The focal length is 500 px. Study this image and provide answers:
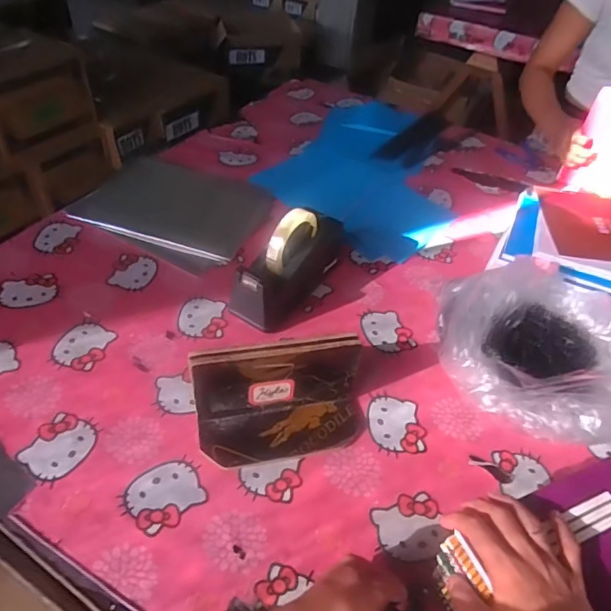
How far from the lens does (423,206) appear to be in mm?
1016

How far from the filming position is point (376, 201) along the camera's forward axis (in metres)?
1.015

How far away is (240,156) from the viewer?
111.8 centimetres

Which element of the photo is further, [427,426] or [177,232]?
[177,232]

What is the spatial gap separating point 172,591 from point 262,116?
108.1 centimetres

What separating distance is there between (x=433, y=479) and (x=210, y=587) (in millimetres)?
274

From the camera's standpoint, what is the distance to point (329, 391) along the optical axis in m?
0.629

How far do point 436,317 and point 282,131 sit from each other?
0.672 metres

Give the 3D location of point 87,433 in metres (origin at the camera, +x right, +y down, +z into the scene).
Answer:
(-0.265, 0.156, 0.605)

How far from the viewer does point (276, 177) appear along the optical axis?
3.469ft

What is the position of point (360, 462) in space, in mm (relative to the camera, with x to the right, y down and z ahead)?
(67, 190, 604)

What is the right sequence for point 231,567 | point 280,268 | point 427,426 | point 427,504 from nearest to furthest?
point 231,567, point 427,504, point 427,426, point 280,268

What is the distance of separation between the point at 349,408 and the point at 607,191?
0.815 m

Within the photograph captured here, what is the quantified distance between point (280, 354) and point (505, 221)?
0.641m

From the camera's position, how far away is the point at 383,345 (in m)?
0.746

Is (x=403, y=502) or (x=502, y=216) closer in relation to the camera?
(x=403, y=502)

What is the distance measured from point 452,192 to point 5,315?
2.827ft

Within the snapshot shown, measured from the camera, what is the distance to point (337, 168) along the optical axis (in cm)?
109.8

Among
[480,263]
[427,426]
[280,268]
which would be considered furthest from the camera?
[480,263]

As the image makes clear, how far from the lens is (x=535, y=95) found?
4.021 feet

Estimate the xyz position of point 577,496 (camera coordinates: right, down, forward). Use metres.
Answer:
(0.255, 0.180, 0.468)

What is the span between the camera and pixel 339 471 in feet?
1.949

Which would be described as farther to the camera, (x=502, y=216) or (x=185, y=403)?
(x=502, y=216)
